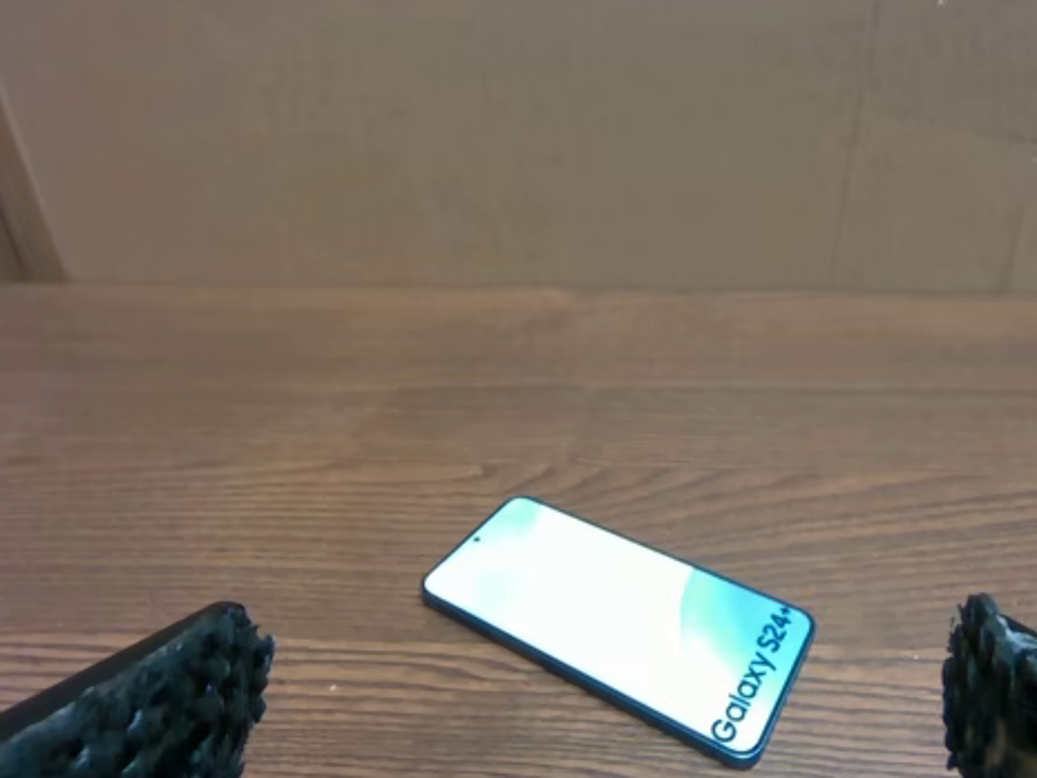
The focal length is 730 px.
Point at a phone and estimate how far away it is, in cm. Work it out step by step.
Pixel: (653, 631)
Edge pixels: (455, 550), (786, 696)
Size in pixels = √((786 - 455)² + (696 - 550)²) = 362 px
Real size ≈ 15.7 cm
Depth = focal length × real size / size in pixels = 730 × 15.7 / 362 = 31.7 cm
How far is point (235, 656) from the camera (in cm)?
9.0
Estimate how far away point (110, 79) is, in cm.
55.2
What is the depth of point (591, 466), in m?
0.407
